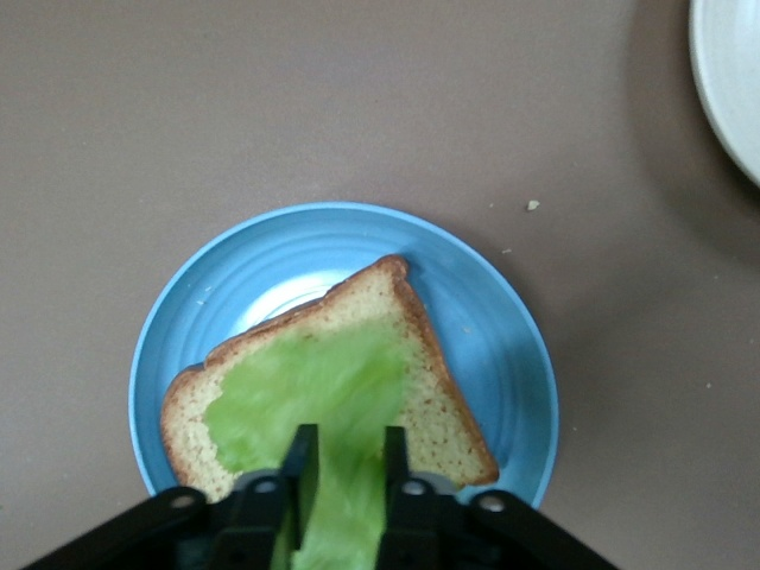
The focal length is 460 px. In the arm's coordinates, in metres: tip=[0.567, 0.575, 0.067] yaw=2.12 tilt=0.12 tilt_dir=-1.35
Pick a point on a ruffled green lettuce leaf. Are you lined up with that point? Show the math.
Ruffled green lettuce leaf: pixel (315, 391)
Spot straight below the gripper: (365, 420)
Error right in the picture ≈ -0.022 m
Error up in the picture ≈ 0.011 m
Picture right, in the arm's axes = (cos(yaw), sin(yaw)) = (cos(2.12), sin(2.12)) = (-0.522, 0.853)
Picture up, in the arm's axes = (-sin(yaw), cos(yaw)) = (-0.853, -0.522)
Move = error right × picture right + error up × picture up = -0.022 × (-0.522, 0.853) + 0.011 × (-0.853, -0.522) = (0.002, -0.025) m
Target = tip + move = (0.567, 0.575) + (0.002, -0.025) = (0.569, 0.550) m
Distance to move = √(0.002² + (-0.025)²) = 0.025 m
Lined up (within 0.02 m)? 0.025 ≥ 0.02, so no
